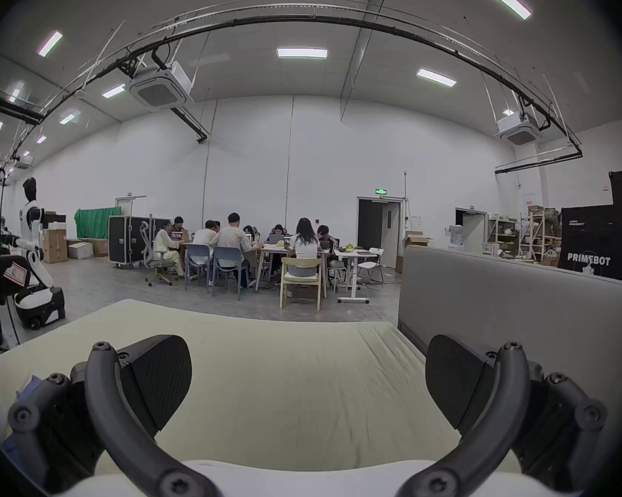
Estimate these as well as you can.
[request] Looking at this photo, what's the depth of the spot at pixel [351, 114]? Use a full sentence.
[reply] The spot at pixel [351, 114] sits 574.2 centimetres from the camera.
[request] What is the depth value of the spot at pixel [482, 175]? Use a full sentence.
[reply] The spot at pixel [482, 175] lies at roughly 617.3 centimetres from the camera.
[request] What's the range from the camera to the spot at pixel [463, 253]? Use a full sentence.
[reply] The camera is separated from the spot at pixel [463, 253] by 68.7 centimetres.
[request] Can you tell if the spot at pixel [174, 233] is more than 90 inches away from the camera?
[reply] yes
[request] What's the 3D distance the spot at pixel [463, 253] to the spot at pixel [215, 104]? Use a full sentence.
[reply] The distance of the spot at pixel [463, 253] from the spot at pixel [215, 104] is about 778.5 centimetres.
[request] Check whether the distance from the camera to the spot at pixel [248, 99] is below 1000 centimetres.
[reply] yes
